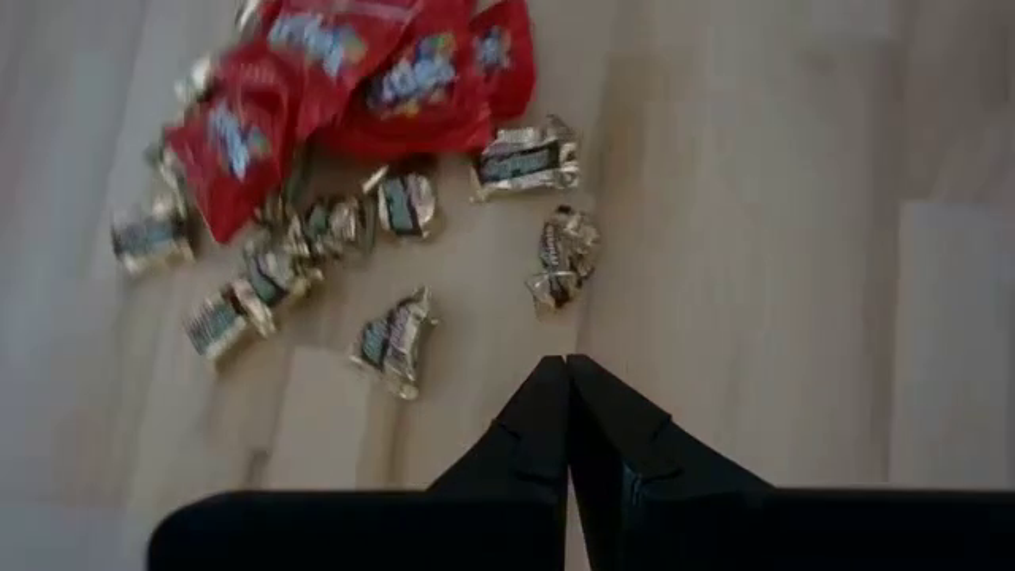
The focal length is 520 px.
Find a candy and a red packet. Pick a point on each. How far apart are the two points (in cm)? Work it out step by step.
Candy: at (392, 338), depth ≈ 22.5 cm
Red packet: at (501, 24), depth ≈ 23.2 cm
Offset in the image plane ≈ 14.9 cm
Depth offset = 23.2 − 22.5 = 0.7 cm
Total distance = √(offset in the image plane² + depth offset²) = √(14.9² + 0.7²) = 14.9 cm
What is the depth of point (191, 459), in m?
0.243
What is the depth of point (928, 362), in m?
0.223
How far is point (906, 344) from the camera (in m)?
0.225
